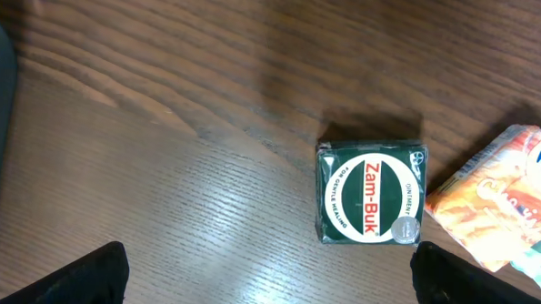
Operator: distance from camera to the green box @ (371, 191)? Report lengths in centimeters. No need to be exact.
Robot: 17
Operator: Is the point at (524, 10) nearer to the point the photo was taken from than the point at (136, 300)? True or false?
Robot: true
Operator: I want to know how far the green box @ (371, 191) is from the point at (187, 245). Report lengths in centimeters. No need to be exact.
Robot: 14
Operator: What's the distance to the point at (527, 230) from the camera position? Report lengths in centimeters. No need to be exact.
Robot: 17
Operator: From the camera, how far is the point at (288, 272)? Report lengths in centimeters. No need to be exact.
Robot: 22
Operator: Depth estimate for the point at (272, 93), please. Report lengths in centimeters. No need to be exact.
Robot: 20
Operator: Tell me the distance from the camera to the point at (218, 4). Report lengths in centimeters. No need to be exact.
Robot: 19
